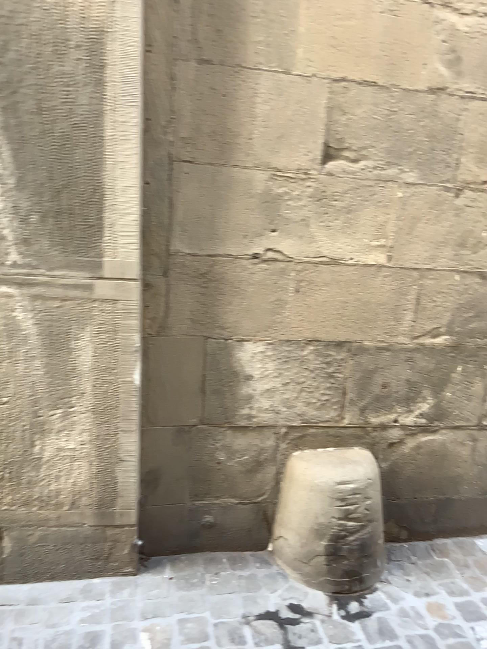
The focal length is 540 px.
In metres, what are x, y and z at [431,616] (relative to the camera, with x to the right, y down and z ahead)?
(0.67, 1.05, 1.92)

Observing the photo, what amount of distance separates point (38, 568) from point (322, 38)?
2092 mm

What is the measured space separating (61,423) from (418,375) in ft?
4.46

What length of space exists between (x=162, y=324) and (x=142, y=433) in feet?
1.39

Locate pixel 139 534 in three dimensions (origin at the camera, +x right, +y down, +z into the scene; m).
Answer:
(-0.41, 0.82, 2.09)

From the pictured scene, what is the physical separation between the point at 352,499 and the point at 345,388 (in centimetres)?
41

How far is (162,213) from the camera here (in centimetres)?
182

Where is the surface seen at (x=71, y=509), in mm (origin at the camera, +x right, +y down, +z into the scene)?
(-617, 665, 1920)

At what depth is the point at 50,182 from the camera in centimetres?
163

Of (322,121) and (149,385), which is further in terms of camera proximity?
(149,385)

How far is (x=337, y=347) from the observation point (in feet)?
6.74

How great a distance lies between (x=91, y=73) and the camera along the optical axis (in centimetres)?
156

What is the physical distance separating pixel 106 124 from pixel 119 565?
1.54 m

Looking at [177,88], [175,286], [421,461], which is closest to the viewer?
[177,88]

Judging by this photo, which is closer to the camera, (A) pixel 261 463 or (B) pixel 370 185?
(B) pixel 370 185

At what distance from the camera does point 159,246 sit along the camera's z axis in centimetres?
184

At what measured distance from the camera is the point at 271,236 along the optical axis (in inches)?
74.8

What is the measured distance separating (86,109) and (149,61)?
27cm

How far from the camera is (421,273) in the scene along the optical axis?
6.70 feet

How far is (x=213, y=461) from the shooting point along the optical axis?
6.82 feet

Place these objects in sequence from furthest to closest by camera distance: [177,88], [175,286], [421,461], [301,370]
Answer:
[421,461]
[301,370]
[175,286]
[177,88]

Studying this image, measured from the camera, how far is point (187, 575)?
2.03 metres
